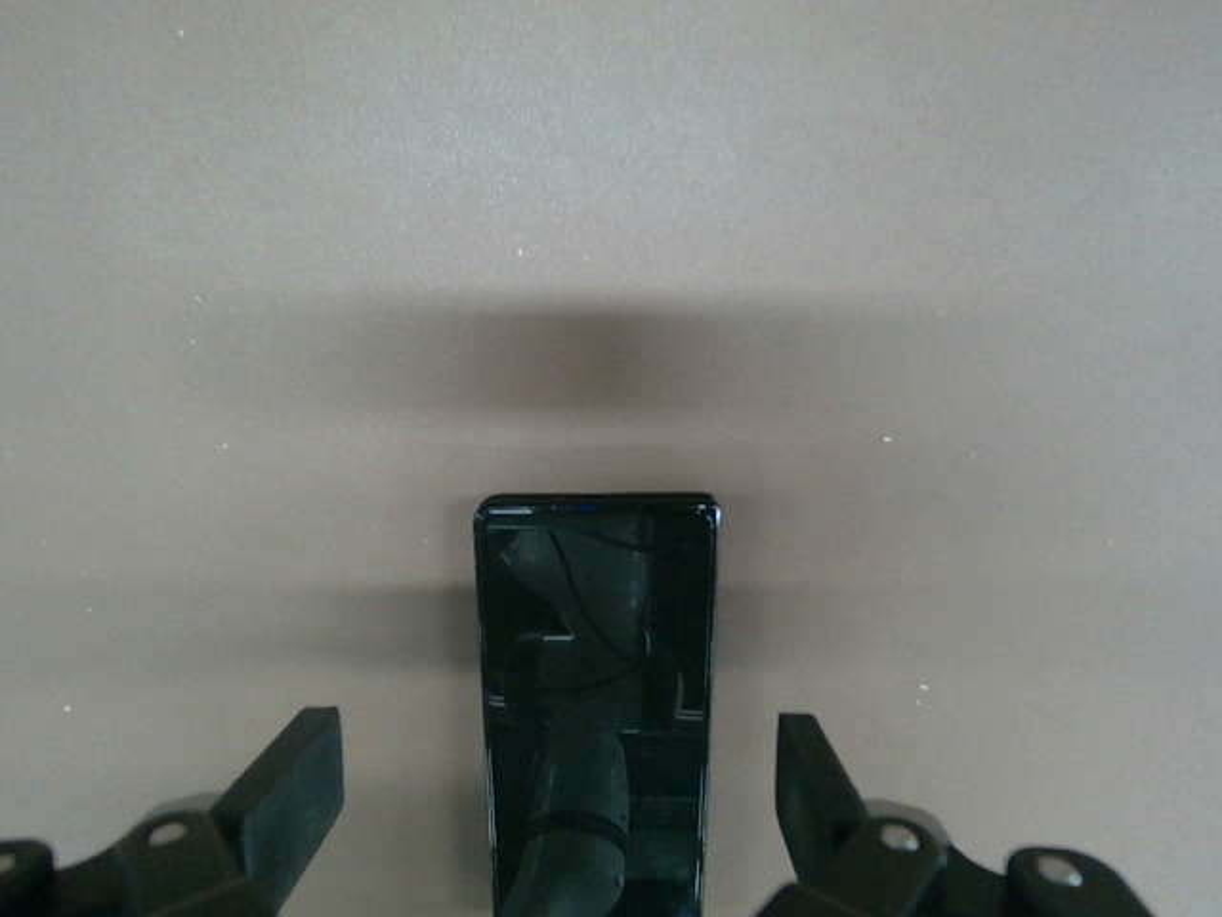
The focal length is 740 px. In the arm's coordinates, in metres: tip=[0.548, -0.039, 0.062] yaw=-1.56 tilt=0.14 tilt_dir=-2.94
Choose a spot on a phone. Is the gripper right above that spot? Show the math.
Phone: at (596, 583)
Spot straight below the gripper: (571, 616)
Offset right in the picture: about 0.007 m
Offset up in the picture: about 0.010 m
Picture right, in the arm's axes = (cos(yaw), sin(yaw)) = (cos(-1.56), sin(-1.56)) = (0.011, -1.000)
Picture up, in the arm's axes = (-sin(yaw), cos(yaw)) = (1.000, 0.011)
Move = offset right * picture right + offset up * picture up = 0.007 * (0.011, -1.000) + 0.010 * (1.000, 0.011) = (0.010, -0.007) m
Target = tip + move = (0.548, -0.039) + (0.010, -0.007) = (0.558, -0.046) m
Distance to move = sqrt(0.010^2 + (-0.007)^2) = 0.012 m
Lined up (within 0.02 m)? 0.012 < 0.02, so yes
